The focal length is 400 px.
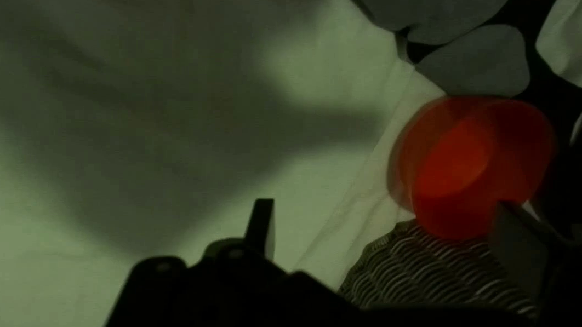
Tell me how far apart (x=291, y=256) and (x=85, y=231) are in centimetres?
15.9

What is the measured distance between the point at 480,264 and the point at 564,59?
157 millimetres

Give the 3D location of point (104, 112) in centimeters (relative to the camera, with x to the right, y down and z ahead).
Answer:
(-10.8, -3.0, 23.8)

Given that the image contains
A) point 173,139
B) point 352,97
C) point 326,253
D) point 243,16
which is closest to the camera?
point 243,16

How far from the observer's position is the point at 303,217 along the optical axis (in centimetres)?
32.7

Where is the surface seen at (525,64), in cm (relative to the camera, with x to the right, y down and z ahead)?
(16.5, -7.0, 27.9)

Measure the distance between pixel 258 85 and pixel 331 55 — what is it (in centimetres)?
5.2

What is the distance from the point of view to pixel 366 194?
337 mm

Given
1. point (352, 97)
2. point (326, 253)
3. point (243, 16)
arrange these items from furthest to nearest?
point (326, 253), point (352, 97), point (243, 16)

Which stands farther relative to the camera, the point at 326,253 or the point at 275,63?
the point at 326,253

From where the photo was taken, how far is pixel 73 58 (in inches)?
8.62

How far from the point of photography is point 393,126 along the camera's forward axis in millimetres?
312

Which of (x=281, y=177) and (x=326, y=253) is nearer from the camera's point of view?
(x=281, y=177)

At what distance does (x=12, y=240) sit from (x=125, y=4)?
16.5cm

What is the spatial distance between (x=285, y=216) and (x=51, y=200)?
15.9 centimetres

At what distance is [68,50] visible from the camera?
0.217 meters

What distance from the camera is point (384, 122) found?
0.307 metres

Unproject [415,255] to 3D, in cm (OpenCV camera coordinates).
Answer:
(10.2, 7.6, 32.6)

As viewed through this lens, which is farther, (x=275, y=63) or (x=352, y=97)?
(x=352, y=97)

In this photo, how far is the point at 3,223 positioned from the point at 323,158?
211 mm

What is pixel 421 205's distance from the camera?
0.333m

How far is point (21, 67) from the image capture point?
0.215m

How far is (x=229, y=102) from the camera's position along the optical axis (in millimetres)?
258
